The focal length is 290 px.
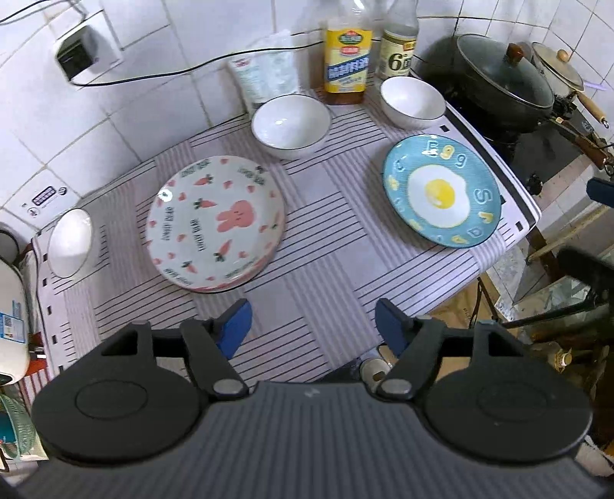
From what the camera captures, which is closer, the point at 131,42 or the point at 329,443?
the point at 329,443

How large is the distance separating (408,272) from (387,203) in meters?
0.106

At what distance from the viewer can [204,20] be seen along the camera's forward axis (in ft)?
0.967

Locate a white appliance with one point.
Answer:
[12,318]

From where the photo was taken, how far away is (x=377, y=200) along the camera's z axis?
1.344ft

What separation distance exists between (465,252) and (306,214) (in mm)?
238

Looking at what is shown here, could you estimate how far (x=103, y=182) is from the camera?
1.427 feet

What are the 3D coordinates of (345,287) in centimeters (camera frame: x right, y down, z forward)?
(4.4, 6.2, 36.2)

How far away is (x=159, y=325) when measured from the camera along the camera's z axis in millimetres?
345

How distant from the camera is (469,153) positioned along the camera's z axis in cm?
40.9

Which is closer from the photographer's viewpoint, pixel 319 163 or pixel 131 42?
pixel 131 42

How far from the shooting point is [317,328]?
0.342 m

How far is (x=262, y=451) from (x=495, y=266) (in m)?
1.399

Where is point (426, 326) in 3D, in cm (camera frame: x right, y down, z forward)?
(3.9, 3.0, 9.0)

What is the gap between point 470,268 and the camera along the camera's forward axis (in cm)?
36.9

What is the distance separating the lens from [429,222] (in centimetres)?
39.0

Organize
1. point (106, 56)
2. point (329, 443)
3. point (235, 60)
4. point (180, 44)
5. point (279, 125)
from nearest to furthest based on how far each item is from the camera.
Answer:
point (329, 443), point (106, 56), point (180, 44), point (235, 60), point (279, 125)

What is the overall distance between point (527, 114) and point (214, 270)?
24.08 inches
